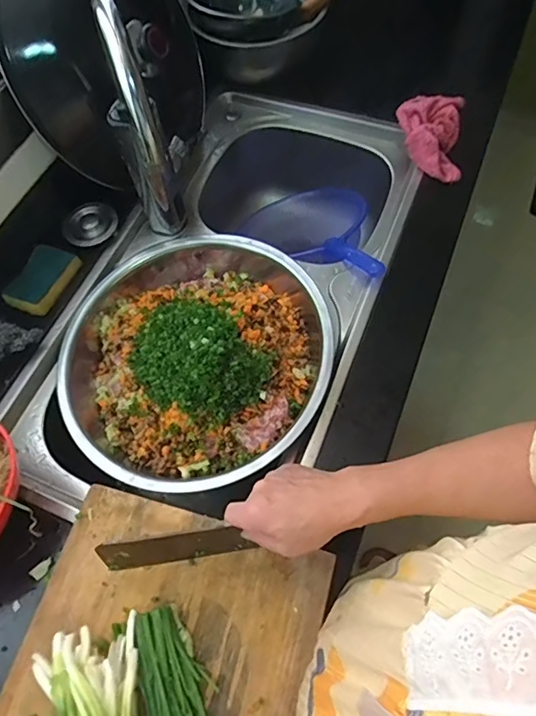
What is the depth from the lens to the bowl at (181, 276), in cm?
69.6
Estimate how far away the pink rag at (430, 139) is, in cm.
79.9
